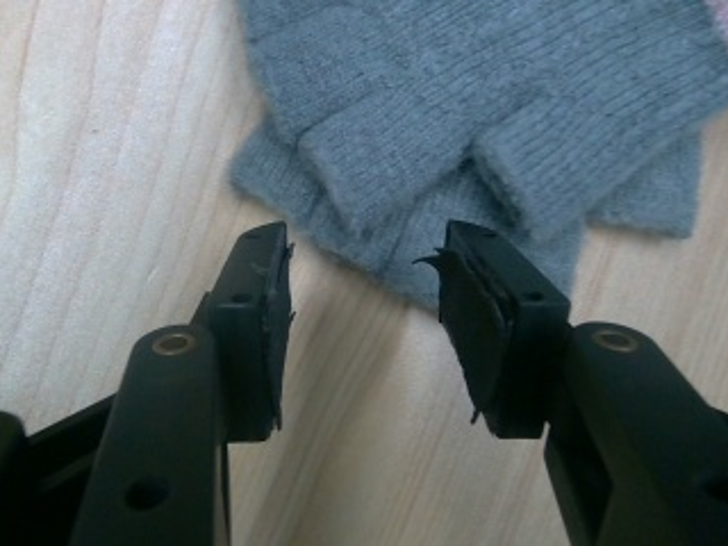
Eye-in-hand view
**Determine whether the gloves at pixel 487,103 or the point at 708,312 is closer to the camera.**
gloves at pixel 487,103

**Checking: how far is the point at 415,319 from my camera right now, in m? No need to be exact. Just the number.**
0.13

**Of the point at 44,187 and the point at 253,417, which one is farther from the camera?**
point at 44,187

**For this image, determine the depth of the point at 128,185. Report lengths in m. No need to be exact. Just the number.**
0.12

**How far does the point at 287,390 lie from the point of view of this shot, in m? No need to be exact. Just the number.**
0.12

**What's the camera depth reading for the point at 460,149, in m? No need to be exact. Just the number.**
0.12

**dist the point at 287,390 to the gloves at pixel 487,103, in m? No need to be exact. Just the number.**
0.08

